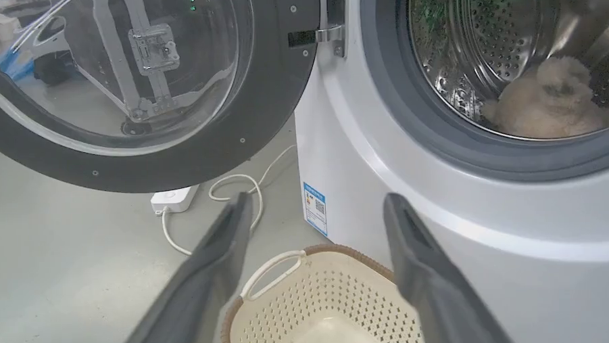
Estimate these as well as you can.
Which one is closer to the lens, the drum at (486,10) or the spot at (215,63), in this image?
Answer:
the spot at (215,63)
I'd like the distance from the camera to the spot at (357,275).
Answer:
51.1 centimeters
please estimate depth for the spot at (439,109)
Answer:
45.9 centimeters
